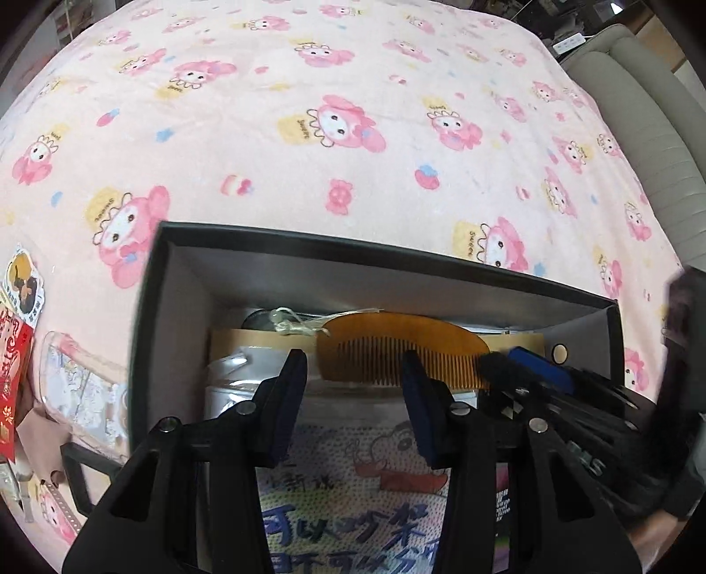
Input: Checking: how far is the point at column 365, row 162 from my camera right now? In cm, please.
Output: 22.8 cm
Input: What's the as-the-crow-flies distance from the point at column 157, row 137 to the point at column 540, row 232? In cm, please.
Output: 43.2 cm
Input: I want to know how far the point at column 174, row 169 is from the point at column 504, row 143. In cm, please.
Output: 40.1 cm
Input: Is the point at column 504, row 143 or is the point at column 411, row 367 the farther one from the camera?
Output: the point at column 504, row 143
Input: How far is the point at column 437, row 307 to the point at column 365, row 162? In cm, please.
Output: 14.8 cm
